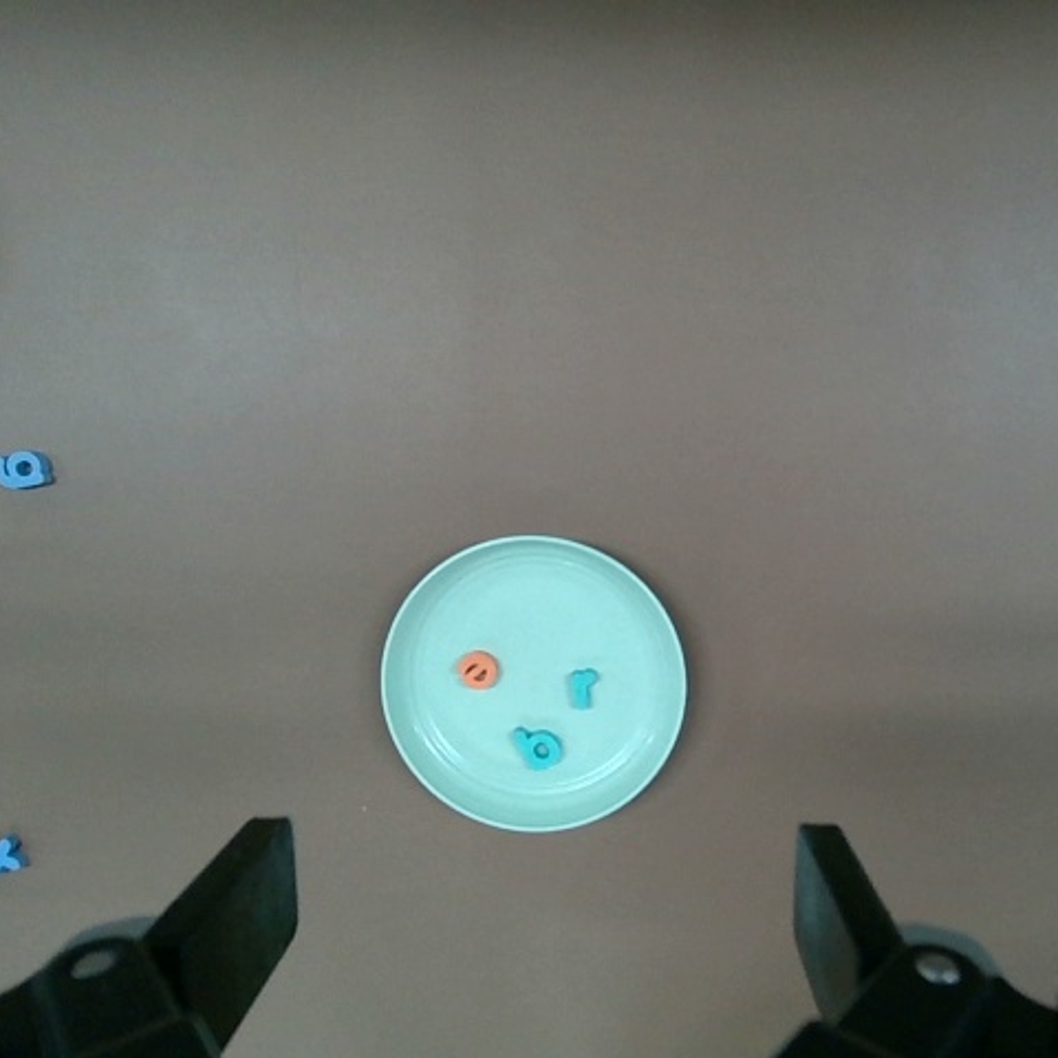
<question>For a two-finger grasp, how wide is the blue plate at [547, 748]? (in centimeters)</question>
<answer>20</answer>
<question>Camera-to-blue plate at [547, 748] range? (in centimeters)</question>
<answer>57</answer>
